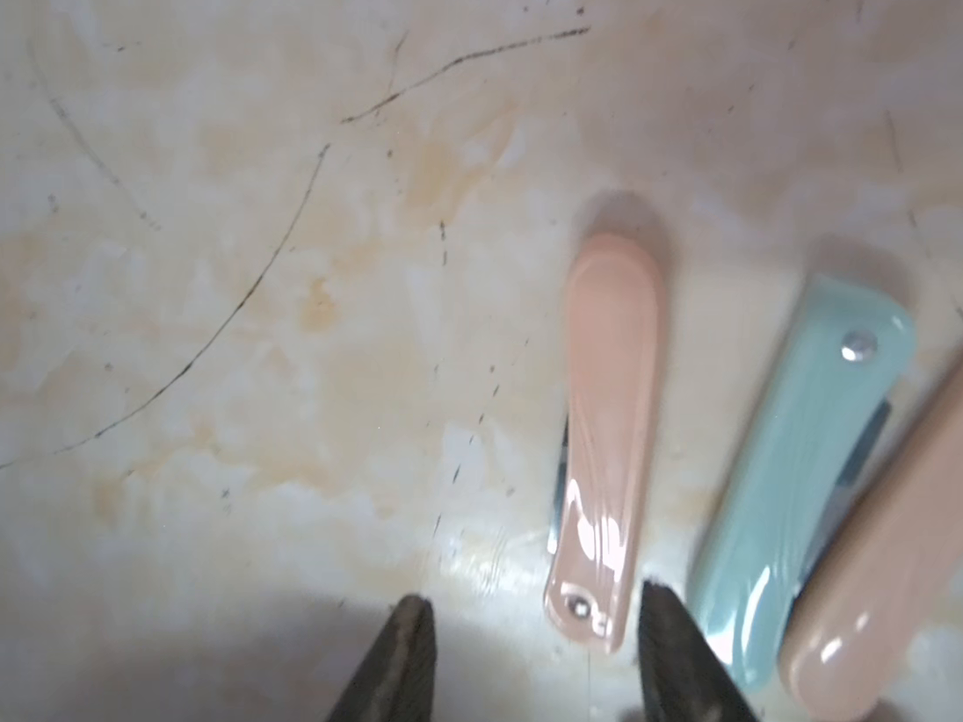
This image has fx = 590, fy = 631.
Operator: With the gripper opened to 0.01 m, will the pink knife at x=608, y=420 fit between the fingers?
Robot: no
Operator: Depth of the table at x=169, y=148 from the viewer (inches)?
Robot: 6.6 in.
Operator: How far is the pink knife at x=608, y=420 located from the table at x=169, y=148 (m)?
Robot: About 0.141 m.
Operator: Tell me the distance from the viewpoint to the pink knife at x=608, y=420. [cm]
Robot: The pink knife at x=608, y=420 sits about 14.3 cm away.
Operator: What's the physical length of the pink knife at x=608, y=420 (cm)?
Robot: I make the pink knife at x=608, y=420 about 10.5 cm.
